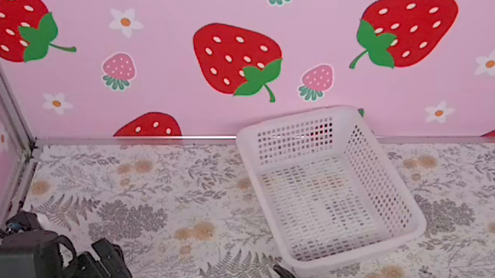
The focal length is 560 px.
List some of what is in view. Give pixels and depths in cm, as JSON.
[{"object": "white perforated plastic basket", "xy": [329, 195], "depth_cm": 113.8}]
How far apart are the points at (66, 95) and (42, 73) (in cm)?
7.3
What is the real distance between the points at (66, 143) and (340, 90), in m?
0.614
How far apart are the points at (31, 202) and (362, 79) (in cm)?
72.6
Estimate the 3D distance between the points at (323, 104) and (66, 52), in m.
0.534
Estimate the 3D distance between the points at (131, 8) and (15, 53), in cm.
26.0
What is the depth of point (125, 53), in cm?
111.4
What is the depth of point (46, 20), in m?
1.055
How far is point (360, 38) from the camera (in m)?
1.089
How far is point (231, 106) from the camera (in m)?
1.201
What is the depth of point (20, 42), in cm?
109.0
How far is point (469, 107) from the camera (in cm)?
122.2
